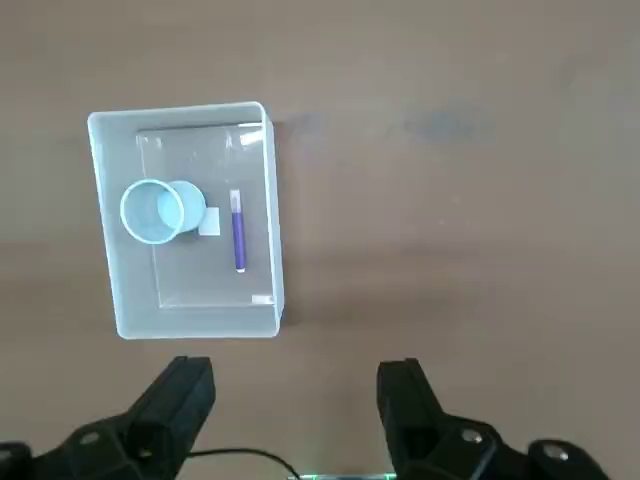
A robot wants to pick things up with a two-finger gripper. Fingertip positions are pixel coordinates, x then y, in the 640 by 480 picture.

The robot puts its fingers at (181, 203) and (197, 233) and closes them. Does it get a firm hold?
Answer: No

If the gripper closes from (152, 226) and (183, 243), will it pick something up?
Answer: No

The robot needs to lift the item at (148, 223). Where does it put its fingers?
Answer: [[183, 179], [188, 239]]

